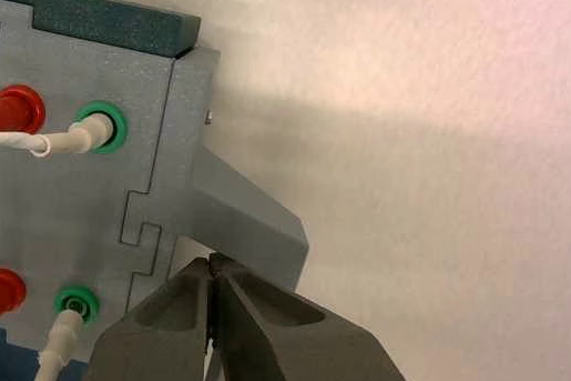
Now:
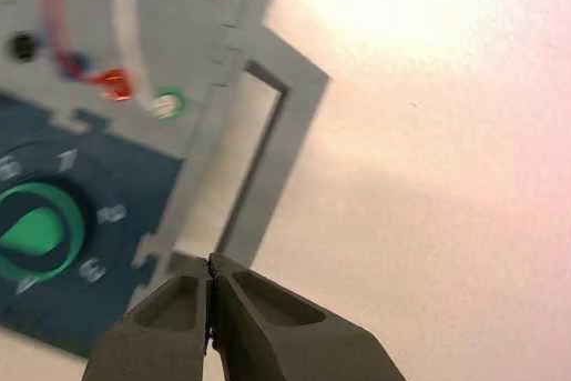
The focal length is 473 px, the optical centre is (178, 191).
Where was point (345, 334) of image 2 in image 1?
on the gripper
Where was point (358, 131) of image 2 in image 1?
out of view
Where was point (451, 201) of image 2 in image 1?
out of view
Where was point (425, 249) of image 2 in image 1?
out of view
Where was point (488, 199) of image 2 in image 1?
out of view
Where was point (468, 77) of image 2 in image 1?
out of view
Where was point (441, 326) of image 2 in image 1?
out of view
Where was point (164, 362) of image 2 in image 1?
on the gripper
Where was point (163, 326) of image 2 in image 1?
on the gripper
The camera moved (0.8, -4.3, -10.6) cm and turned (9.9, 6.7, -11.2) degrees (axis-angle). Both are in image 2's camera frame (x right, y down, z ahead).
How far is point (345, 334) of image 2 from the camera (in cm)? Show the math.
Match in image 1: it moves with the camera, so can't triangulate
Depth ≈ 8.4 cm
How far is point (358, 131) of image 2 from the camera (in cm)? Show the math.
Match in image 1: out of view, so can't triangulate
Depth ≈ 22.2 cm
